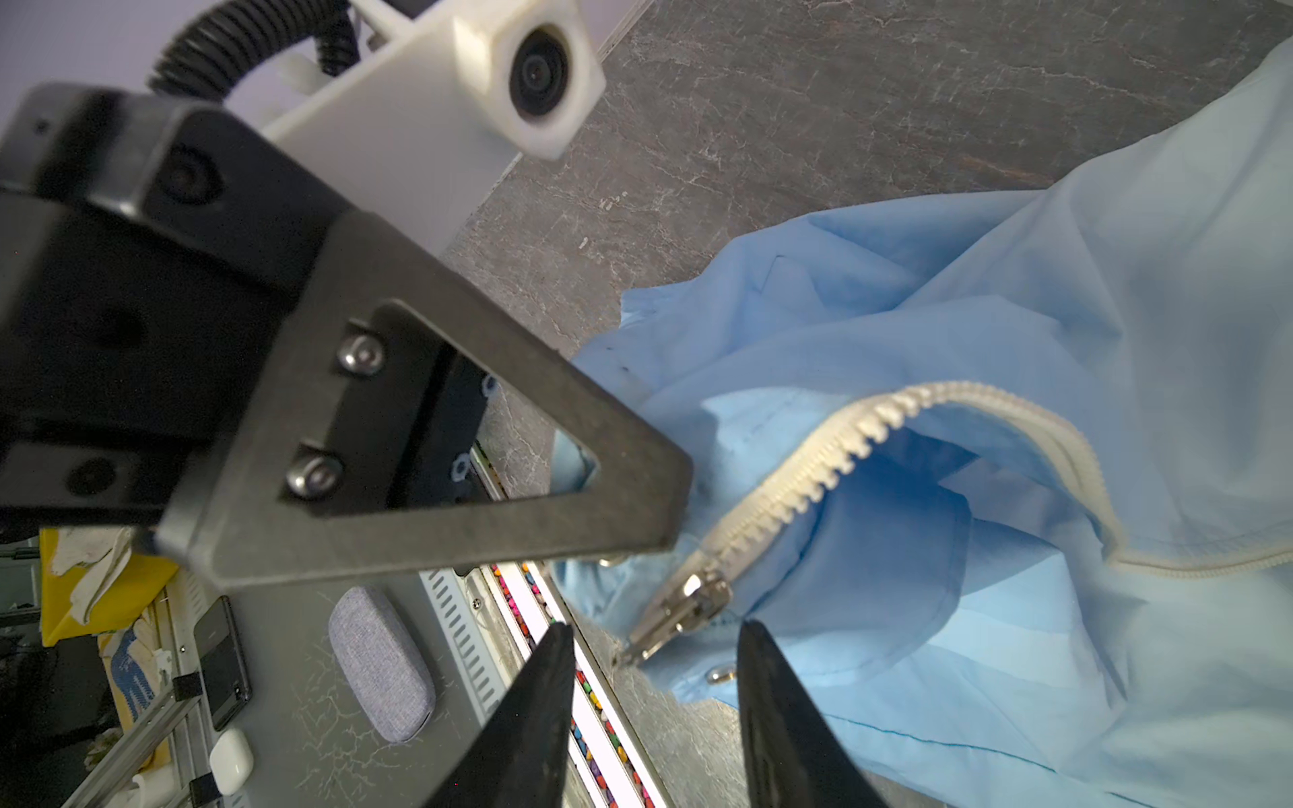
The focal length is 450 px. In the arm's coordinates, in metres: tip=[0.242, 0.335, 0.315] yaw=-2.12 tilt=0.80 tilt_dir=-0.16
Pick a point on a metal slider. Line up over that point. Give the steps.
Metal slider: pixel (702, 598)
Spot straight below the gripper: (649, 648)
Gap right in the image ≈ 0.015 m
Gap up in the image ≈ 0.012 m
Image right, in the arm's axes = (cos(yaw), sin(yaw)) = (cos(-2.12), sin(-2.12)) = (-0.522, -0.853)
Image up, in the arm's axes = (-sin(yaw), cos(yaw)) = (0.853, -0.522)
Move = gap right × image right + gap up × image up = 0.015 × (-0.522, -0.853) + 0.012 × (0.853, -0.522) = (0.002, -0.019) m
New position = tip + move = (0.242, 0.335) + (0.002, -0.019) = (0.244, 0.316) m
Distance to move = √(0.002² + (-0.019)²) = 0.019 m
Lined up already (within 0.02 m)? 0.019 < 0.02, so yes
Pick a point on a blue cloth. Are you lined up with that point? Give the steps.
Blue cloth: pixel (1160, 719)
Spot straight below the gripper: (649, 648)
Gap right in the image ≈ 0.199 m
Gap up in the image ≈ -0.082 m
Image right, in the arm's axes = (cos(yaw), sin(yaw)) = (cos(-2.12), sin(-2.12)) = (-0.522, -0.853)
Image up, in the arm's axes = (-sin(yaw), cos(yaw)) = (0.853, -0.522)
Move = gap right × image right + gap up × image up = 0.199 × (-0.522, -0.853) + (-0.082) × (0.853, -0.522) = (-0.174, -0.127) m
New position = tip + move = (0.242, 0.335) + (-0.174, -0.127) = (0.068, 0.208) m
Distance to move = √((-0.174)² + (-0.127)²) = 0.215 m
Lined up (within 0.02 m)? 0.215 ≥ 0.02, so no
